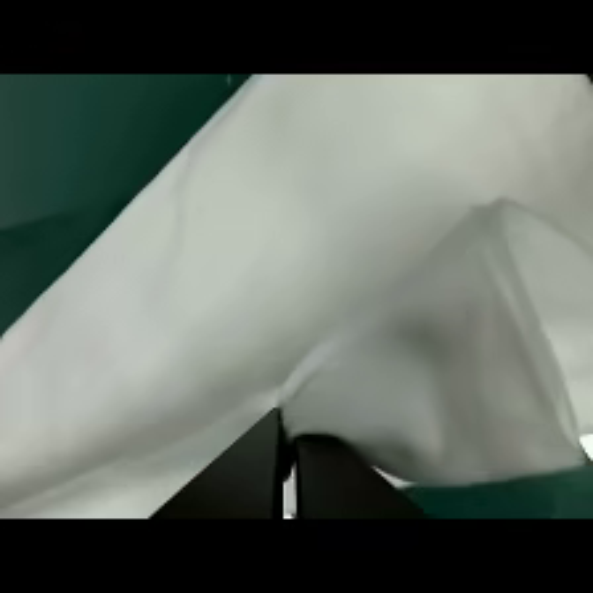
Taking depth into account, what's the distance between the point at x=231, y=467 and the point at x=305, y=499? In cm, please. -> Roughly 1.6 centimetres.
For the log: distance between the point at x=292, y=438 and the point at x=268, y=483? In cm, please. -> About 2.5 centimetres apart.
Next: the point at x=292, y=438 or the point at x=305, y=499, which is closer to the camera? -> Closer: the point at x=305, y=499
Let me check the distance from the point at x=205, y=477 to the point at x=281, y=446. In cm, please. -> The distance is about 2.9 centimetres.
